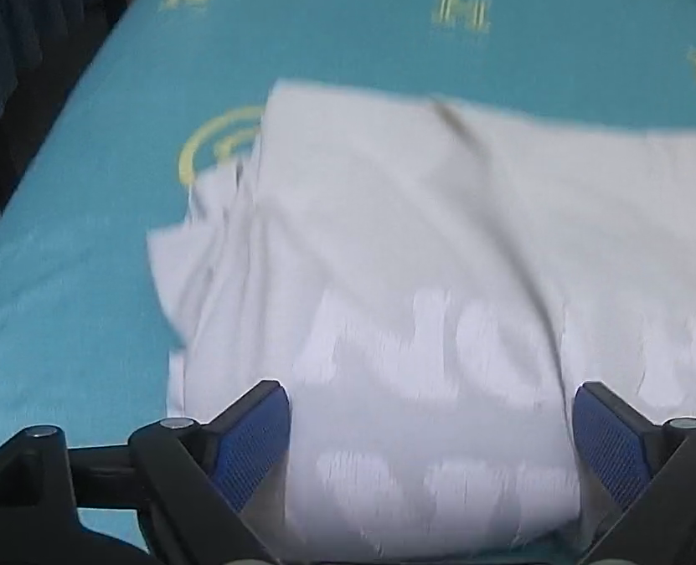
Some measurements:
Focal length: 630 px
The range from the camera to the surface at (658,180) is 10.9 inches.
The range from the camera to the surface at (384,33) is 15.3 inches.
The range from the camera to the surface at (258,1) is 16.3 inches.
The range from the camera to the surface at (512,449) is 7.2 inches.
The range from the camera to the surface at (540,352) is 7.9 inches.
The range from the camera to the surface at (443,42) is 15.2 inches.
